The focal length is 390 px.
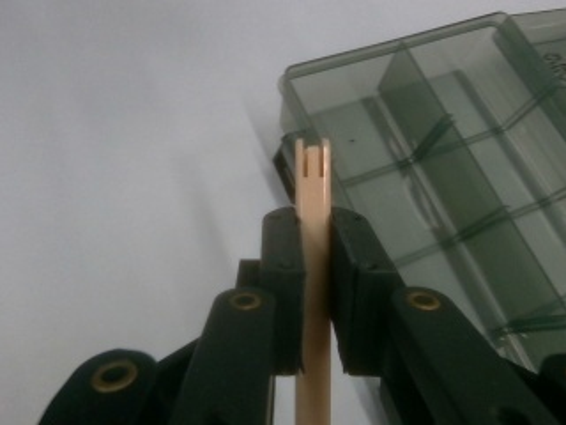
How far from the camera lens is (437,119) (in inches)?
7.23

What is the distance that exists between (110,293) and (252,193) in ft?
0.269

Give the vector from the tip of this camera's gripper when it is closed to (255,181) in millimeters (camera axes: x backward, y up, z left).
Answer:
(-88, 23, 21)

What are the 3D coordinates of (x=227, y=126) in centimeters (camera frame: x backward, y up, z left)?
(-21.1, 4.7, 3.1)

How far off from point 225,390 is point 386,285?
0.120ft

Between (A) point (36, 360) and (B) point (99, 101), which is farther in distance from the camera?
(B) point (99, 101)

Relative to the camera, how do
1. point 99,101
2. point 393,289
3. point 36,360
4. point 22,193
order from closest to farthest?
1. point 393,289
2. point 36,360
3. point 22,193
4. point 99,101

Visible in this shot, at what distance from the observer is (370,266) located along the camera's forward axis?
74 mm

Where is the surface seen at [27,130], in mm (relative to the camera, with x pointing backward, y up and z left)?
(-198, 43, 134)

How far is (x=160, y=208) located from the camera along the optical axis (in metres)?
0.191

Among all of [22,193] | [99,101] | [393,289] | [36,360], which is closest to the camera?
[393,289]

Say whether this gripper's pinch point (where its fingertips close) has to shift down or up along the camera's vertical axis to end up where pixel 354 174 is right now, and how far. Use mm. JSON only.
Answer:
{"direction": "up", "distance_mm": 27}

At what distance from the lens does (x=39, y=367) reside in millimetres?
160

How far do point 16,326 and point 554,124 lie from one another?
277mm

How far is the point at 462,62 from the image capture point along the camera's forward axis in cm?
23.5

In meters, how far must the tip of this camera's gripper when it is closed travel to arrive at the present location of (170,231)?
0.097

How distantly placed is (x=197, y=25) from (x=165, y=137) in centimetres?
8.1

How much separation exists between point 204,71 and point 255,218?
0.312 ft

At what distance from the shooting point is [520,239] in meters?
0.161

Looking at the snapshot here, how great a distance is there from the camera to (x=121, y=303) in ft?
0.567

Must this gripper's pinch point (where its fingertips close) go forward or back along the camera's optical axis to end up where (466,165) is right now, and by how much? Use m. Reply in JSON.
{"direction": "forward", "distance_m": 0.065}

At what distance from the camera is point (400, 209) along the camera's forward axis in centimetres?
20.2

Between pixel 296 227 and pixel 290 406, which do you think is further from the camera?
pixel 290 406

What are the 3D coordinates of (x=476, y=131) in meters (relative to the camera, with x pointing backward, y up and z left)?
(-0.225, 0.047, -0.113)

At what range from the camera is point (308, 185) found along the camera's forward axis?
8.7 centimetres

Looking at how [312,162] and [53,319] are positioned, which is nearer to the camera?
[312,162]

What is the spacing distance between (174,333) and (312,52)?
0.179 m
